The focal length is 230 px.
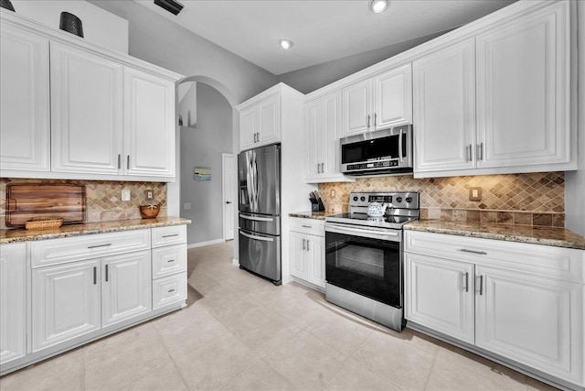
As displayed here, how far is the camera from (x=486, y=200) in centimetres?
215

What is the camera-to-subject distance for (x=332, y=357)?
5.66 feet

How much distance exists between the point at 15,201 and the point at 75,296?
98 centimetres

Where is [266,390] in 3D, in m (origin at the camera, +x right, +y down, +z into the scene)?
(-0.16, 1.21, 1.44)

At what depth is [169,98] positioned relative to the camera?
2537mm

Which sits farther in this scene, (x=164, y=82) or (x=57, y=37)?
(x=164, y=82)

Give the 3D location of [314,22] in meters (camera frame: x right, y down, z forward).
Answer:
(0.27, -2.05, 2.75)

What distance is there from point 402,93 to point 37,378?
364 centimetres

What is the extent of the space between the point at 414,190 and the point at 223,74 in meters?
3.04

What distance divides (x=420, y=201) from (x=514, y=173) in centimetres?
80

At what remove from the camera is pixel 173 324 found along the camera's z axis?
7.03 feet

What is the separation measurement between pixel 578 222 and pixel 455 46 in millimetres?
1609

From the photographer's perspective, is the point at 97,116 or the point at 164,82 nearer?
the point at 97,116

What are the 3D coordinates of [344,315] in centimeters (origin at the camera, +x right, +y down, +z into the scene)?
(51, 119, 231)

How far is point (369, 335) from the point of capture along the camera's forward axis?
6.48 feet

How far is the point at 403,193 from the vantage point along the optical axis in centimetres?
260

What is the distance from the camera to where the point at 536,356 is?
146 cm

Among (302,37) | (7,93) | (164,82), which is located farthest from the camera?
(302,37)

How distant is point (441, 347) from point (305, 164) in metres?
2.38

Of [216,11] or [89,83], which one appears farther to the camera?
[216,11]

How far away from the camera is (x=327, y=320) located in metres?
2.23

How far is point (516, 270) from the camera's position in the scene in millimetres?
1507

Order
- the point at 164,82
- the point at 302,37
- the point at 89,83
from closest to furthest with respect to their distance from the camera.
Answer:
1. the point at 89,83
2. the point at 164,82
3. the point at 302,37
